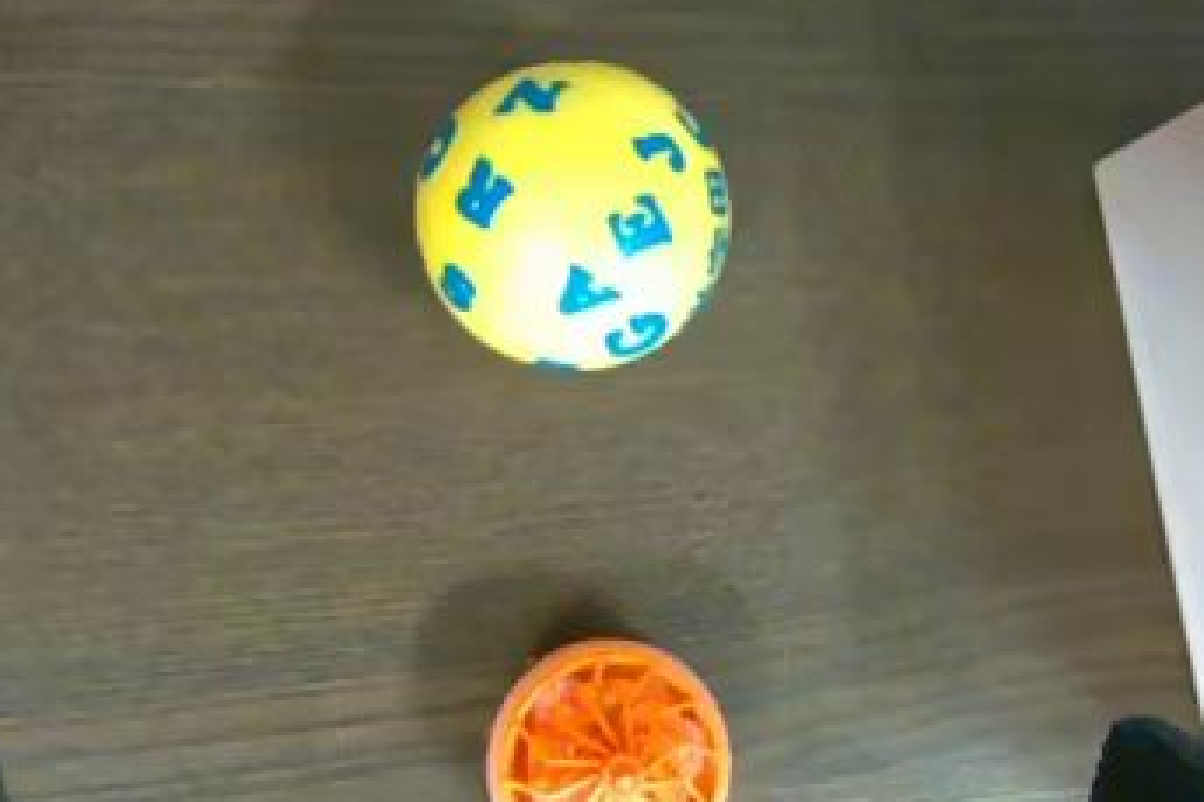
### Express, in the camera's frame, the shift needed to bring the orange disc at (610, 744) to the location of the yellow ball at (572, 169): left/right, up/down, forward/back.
8 mm to the left, 116 mm up, 21 mm back

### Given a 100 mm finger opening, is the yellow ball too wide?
No

